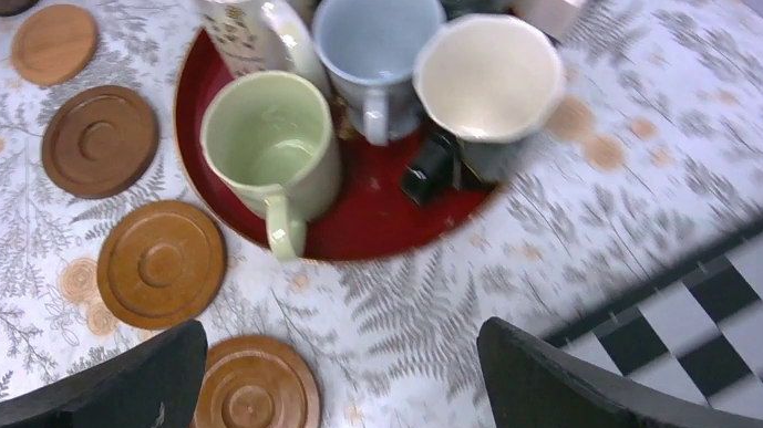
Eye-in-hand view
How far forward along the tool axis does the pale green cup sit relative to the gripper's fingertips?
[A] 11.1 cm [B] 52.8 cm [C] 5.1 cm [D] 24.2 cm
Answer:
D
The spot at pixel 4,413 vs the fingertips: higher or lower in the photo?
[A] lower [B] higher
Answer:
A
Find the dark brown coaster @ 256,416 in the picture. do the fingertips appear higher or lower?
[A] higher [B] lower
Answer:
A
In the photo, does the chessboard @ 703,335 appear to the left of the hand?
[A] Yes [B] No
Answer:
B
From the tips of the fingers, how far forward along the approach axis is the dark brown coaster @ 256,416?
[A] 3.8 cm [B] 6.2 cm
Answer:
B
